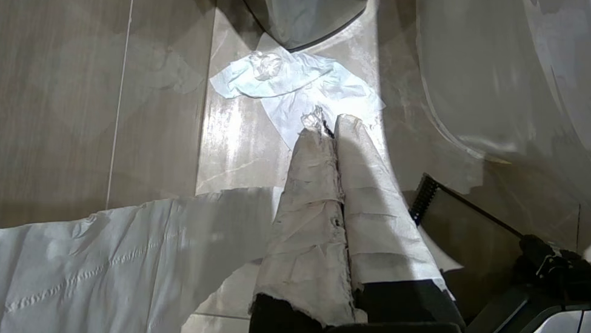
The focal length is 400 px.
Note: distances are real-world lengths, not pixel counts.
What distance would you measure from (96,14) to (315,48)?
0.374 meters

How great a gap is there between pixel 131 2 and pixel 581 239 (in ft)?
2.316

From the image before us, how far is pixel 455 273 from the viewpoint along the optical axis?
0.618 m

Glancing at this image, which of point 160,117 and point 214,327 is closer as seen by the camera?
point 160,117

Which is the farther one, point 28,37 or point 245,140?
point 245,140

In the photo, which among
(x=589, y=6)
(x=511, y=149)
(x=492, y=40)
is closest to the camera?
(x=589, y=6)

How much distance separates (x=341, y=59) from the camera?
0.626 meters

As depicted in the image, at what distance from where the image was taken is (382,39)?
63.1 centimetres

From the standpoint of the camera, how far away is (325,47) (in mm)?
621

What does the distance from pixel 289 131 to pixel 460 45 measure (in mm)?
275

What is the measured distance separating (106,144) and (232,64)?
317mm

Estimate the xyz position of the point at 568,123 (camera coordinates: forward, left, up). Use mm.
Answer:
(262, -184, 29)

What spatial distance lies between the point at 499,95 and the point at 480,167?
18.5 centimetres

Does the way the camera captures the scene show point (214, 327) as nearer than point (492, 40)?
No

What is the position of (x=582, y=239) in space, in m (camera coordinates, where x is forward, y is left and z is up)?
(0.616, -0.452, -0.115)

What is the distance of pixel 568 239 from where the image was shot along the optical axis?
0.615m

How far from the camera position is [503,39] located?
394 millimetres

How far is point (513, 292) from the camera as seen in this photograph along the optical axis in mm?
429

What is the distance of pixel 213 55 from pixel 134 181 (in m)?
0.293

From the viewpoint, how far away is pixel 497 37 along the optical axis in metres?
0.412

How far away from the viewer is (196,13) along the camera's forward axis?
0.543 metres

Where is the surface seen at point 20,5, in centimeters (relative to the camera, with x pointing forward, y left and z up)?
(22.3, 15.9, 9.3)

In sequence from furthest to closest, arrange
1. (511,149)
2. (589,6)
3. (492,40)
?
(511,149), (492,40), (589,6)
